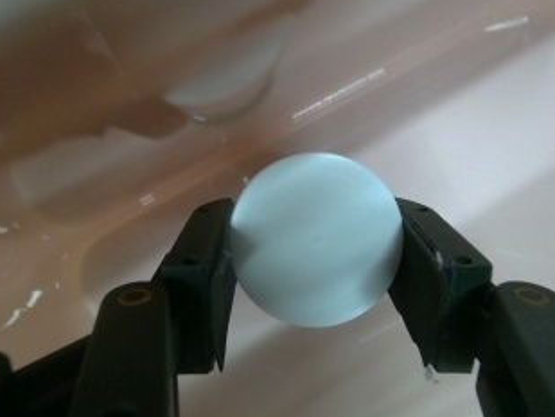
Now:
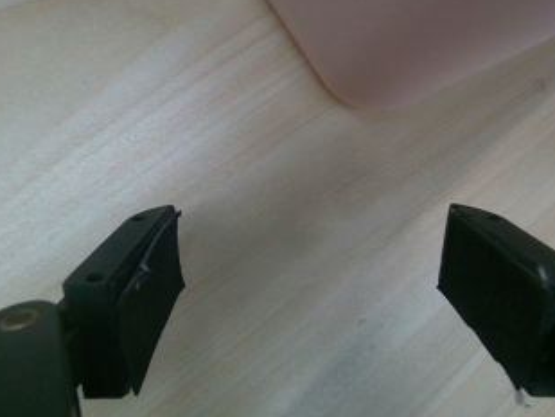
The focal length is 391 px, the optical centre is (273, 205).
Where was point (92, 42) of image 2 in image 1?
out of view
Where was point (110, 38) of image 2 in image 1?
out of view
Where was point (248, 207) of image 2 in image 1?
out of view
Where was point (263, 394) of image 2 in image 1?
out of view
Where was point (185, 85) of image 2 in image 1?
out of view
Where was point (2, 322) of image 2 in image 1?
on the gripper
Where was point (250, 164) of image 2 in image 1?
out of view
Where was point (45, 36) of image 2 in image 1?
out of view
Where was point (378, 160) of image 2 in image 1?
out of view
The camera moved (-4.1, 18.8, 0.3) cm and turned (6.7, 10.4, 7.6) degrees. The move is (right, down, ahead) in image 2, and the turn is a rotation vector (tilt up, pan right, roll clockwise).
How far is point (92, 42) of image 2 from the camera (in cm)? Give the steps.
Match in image 1: out of view, so can't triangulate
Depth: about 11.4 cm
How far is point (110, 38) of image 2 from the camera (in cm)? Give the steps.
Match in image 1: out of view, so can't triangulate
Depth: about 11.5 cm
